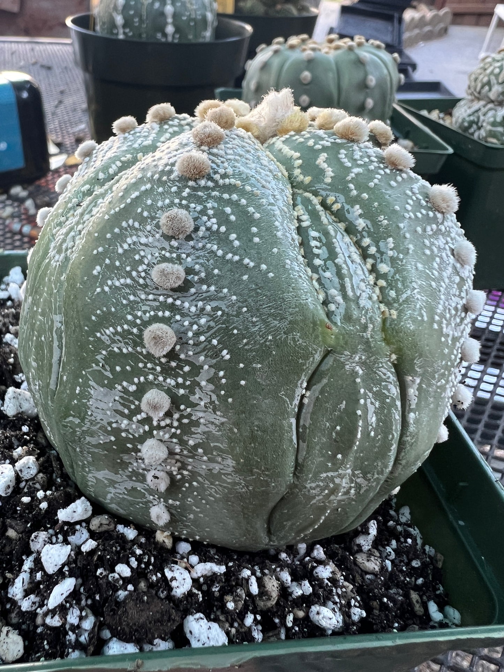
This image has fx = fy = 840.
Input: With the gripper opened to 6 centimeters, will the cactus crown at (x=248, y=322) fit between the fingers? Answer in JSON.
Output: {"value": false}
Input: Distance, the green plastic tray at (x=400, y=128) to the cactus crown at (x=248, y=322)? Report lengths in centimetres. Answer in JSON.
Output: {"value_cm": 21.3}
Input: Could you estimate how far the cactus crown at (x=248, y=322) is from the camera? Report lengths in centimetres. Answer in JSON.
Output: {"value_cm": 18.7}
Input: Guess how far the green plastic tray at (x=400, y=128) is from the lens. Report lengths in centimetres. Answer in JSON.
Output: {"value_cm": 36.9}
